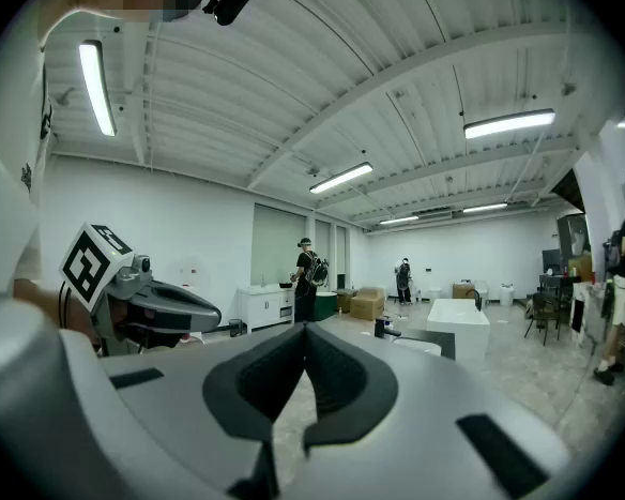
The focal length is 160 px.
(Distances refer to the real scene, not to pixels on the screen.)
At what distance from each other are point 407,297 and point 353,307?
88.15 inches

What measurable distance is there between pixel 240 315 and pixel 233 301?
0.298 meters

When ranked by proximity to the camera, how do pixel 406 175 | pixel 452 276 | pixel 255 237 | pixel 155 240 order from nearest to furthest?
1. pixel 155 240
2. pixel 406 175
3. pixel 255 237
4. pixel 452 276

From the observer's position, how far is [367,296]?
3.995 metres

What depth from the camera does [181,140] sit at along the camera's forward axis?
66.98 inches

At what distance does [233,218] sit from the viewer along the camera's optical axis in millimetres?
3029

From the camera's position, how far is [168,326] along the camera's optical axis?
13.3cm

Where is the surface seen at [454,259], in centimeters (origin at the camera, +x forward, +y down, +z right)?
(437.6, 34.6, 465.9)

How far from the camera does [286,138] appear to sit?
1.993 m

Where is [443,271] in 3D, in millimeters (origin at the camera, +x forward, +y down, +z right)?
(4606, 742, 4397)

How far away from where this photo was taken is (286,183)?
10.910ft

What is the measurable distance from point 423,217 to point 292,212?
4227mm

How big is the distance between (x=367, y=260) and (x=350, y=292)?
250.1 centimetres

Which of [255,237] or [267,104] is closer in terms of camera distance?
[267,104]

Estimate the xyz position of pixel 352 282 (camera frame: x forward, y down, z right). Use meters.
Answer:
(5.591, 1.135, 1.416)

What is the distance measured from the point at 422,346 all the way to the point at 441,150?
9.135 ft

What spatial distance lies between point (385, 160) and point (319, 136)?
124.2 cm

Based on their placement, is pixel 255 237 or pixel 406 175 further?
pixel 255 237

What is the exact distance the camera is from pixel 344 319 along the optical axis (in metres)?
3.712

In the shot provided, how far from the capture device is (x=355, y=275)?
5.756m

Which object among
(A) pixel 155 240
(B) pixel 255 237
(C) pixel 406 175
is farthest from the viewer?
(B) pixel 255 237

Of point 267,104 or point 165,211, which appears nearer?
point 267,104

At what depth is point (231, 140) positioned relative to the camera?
1.927m
